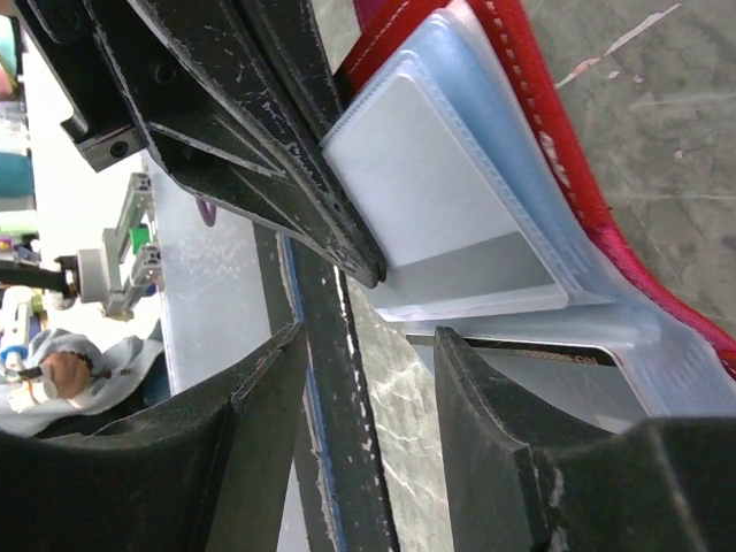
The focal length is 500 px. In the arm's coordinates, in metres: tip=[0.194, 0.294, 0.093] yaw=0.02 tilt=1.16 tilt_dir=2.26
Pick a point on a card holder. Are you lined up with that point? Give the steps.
Card holder: at (681, 351)
Spot straight below the gripper: (403, 331)
Error right in the image: about 0.077 m
Error up in the image: about 0.006 m (as if seen from straight overhead; perspective puts the point's pixel below the landing spot)
Image right, in the arm's axes = (cos(yaw), sin(yaw)) = (cos(0.02), sin(0.02)) = (1.000, 0.020)
Image up, in the arm's axes = (-sin(yaw), cos(yaw)) = (-0.020, 1.000)
Move = error right * image right + error up * image up = 0.077 * (1.000, 0.020) + 0.006 * (-0.020, 1.000) = (0.077, 0.008) m
Target = tip + move = (0.194, 0.294) + (0.077, 0.008) = (0.271, 0.302) m
Distance to move = sqrt(0.077^2 + 0.008^2) = 0.077 m
Lined up (within 0.02 m)? 0.077 >= 0.02, so no
